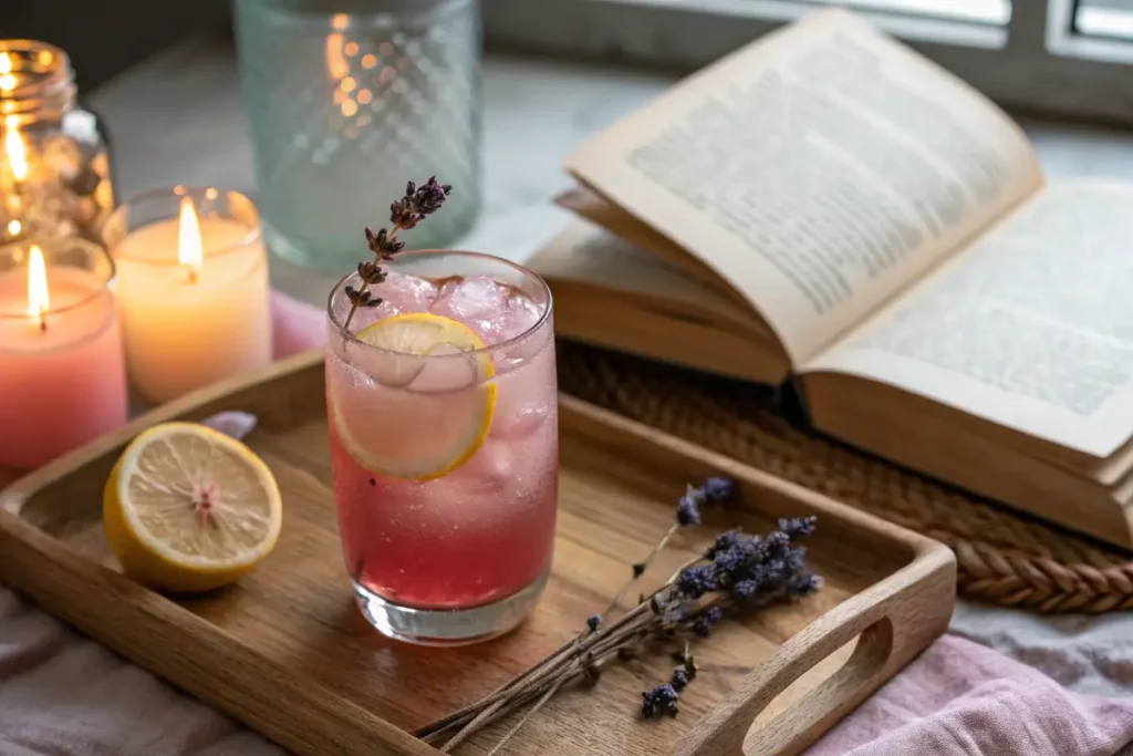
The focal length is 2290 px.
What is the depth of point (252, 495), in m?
0.79
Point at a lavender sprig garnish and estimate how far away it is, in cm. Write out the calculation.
Pixel: (388, 240)
Edges: (342, 328), (434, 176)
Apparent size = √((434 − 342)² + (328 − 176)²) = 178 px
Actual size ≈ 5.4 cm
Distance = focal length × actual size / apparent size = 2290 × 5.4 / 178 = 69.5 cm
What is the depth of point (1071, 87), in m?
1.16
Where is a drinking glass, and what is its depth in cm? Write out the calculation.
Pixel: (445, 445)
Edges: (442, 251), (445, 643)
Apparent size = √((445 − 442)² + (643 − 251)²) = 392 px
Actual size ≈ 12.5 cm
Distance = focal length × actual size / apparent size = 2290 × 12.5 / 392 = 73.0 cm
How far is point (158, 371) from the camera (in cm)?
91.2
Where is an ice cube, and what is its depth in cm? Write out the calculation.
Pixel: (471, 300)
Edges: (432, 309), (503, 293)
Apparent size = √((503 − 432)² + (309 − 293)²) = 73 px
Actual size ≈ 2.4 cm
Distance = focal length × actual size / apparent size = 2290 × 2.4 / 73 = 75.3 cm
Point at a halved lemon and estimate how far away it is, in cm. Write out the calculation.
Pixel: (190, 509)
Edges: (102, 503), (281, 514)
Apparent size = √((281 − 102)² + (514 − 503)²) = 179 px
Actual size ≈ 6.1 cm
Distance = focal length × actual size / apparent size = 2290 × 6.1 / 179 = 78.0 cm
